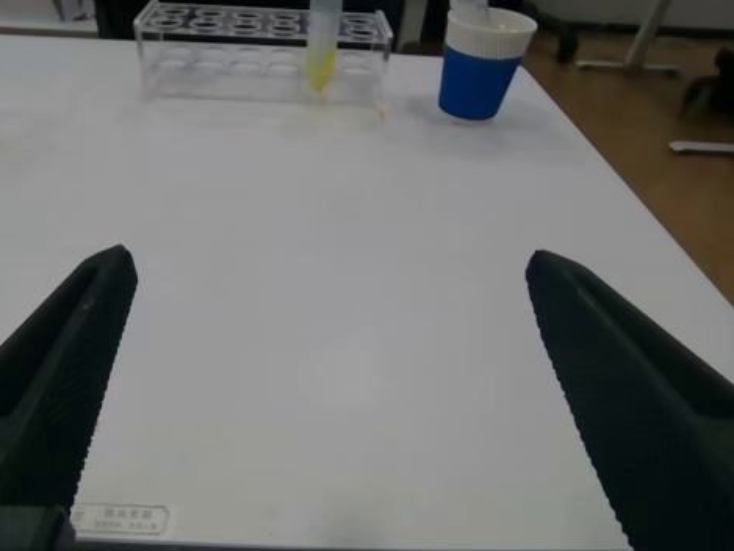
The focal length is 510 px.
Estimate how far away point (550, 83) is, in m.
2.51
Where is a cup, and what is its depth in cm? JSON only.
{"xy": [487, 47], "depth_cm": 44.3}
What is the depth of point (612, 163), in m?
1.95
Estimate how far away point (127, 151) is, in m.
0.43
